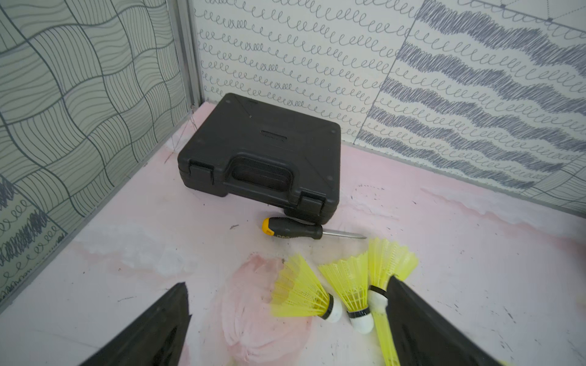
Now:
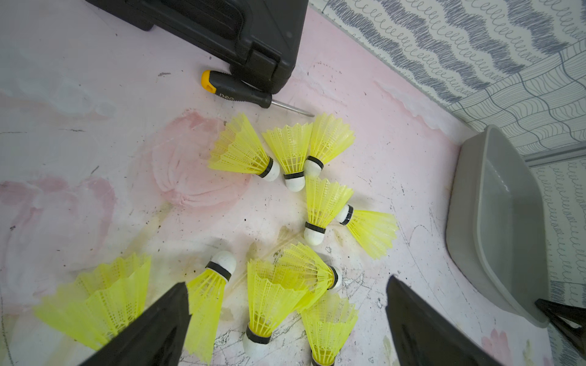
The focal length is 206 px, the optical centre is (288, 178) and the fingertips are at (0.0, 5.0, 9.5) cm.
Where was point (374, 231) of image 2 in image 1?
out of view
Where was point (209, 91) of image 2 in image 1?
[268, 234]
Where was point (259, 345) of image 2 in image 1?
out of view
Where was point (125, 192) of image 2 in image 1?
[197, 350]
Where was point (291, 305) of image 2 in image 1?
out of view
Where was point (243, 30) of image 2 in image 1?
[292, 184]
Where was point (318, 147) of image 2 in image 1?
[379, 274]
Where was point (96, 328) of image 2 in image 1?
out of view
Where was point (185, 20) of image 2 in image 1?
[250, 186]
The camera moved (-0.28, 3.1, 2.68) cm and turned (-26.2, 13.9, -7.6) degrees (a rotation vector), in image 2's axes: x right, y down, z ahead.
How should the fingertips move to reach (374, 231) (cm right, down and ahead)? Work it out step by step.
Match in image 1: out of view, so can't triangulate
Depth ≈ 27.8 cm
Right of the camera ≈ 11.7 cm
Down from the camera ≈ 6.8 cm
Offset = (right, down, depth) − fingertips = (11.7, 6.8, 27.8) − (0.0, 5.0, 9.5) = (11.7, 1.8, 18.3) cm
Between the fingers? no
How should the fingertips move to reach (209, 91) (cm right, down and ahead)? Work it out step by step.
Match in image 1: (268, 234)
Lens distortion: small, but non-square pixels can throw off triangulation
Depth ≈ 25.4 cm
Right of the camera ≈ -9.8 cm
Down from the camera ≈ -10.0 cm
Offset = (right, down, depth) − fingertips = (-9.8, -10.0, 25.4) − (0.0, 5.0, 9.5) = (-9.8, -15.0, 15.9) cm
Between the fingers? no
